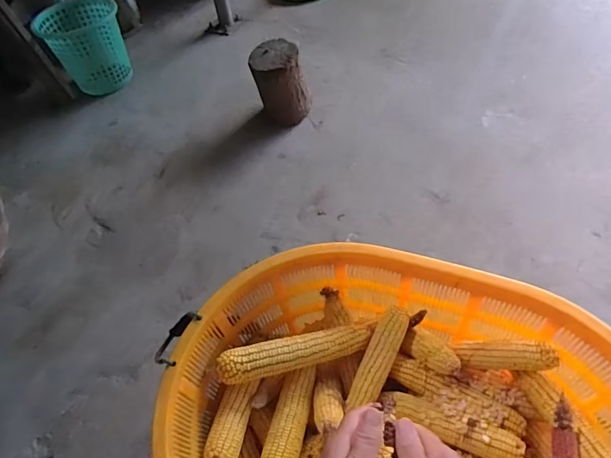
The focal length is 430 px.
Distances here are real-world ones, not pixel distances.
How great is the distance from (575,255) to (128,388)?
1060 mm

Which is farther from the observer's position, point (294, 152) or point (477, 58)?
point (477, 58)

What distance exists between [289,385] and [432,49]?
141.1 centimetres

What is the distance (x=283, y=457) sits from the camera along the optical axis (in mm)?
607

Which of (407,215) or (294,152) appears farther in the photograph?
(294,152)

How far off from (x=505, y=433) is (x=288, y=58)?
1071 mm

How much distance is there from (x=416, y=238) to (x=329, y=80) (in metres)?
0.74

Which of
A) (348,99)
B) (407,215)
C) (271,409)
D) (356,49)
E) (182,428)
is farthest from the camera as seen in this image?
(356,49)

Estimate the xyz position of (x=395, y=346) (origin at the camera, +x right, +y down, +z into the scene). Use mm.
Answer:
(139, 181, 668)

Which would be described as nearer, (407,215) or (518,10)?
(407,215)

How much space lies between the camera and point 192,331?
2.049ft

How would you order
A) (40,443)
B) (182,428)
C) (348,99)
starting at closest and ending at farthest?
(182,428) < (40,443) < (348,99)

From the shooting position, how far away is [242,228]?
114.2cm

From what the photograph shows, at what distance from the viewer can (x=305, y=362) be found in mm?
661

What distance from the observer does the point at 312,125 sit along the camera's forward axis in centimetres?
139.2

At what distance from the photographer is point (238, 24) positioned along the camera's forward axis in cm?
188.7

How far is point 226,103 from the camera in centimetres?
142.6

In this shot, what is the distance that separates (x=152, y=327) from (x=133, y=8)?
1473 millimetres

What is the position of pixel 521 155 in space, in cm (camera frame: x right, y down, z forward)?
(62.1, -21.1, 124.6)

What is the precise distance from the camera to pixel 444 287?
66.6 cm

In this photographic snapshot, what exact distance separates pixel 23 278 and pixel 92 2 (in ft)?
3.35

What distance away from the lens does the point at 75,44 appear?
1.55m

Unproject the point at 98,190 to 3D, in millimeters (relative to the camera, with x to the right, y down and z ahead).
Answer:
(-615, -114, 1290)
